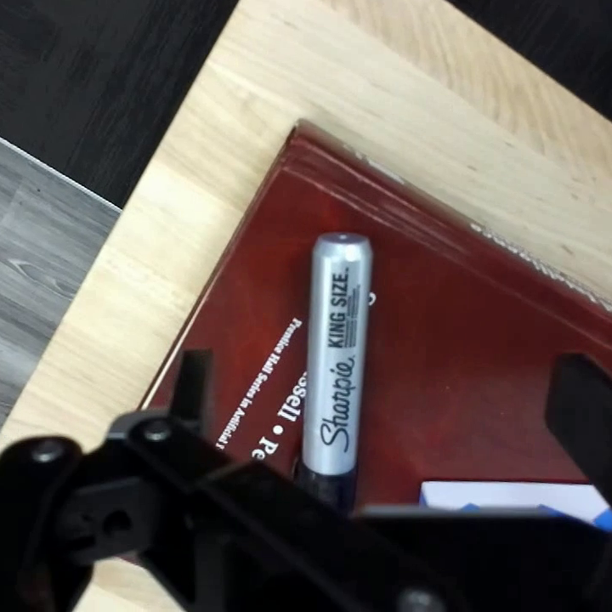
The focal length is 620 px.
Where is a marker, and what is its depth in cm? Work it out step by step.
Position in the image: (325, 477)
Opposite edges: (306, 370), (362, 374)
Size in pixels = sqrt((362 - 306)^2 + (374 - 370)^2) = 56 px
True size: about 2.0 cm
Distance from the camera = focal length * true size / size in pixels = 620 * 2.0 / 56 = 22.1 cm
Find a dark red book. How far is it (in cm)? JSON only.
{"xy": [479, 313], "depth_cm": 23.2}
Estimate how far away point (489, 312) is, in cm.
23.2
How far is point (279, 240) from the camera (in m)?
0.23
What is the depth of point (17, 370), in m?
1.26
